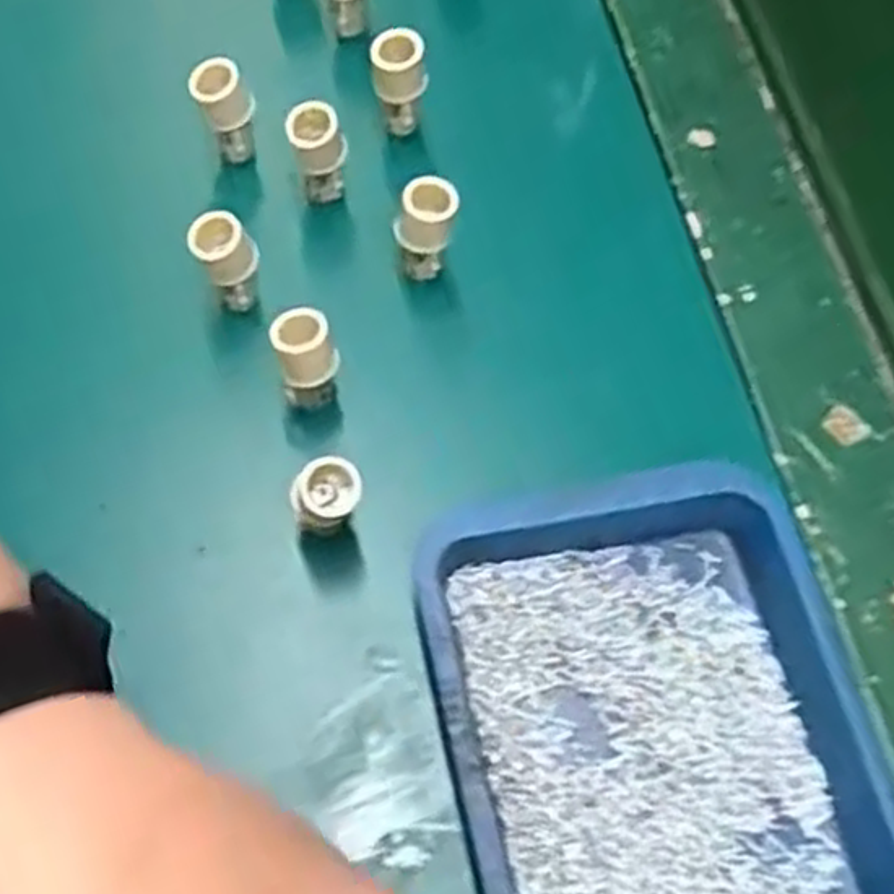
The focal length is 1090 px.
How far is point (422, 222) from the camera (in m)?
0.383
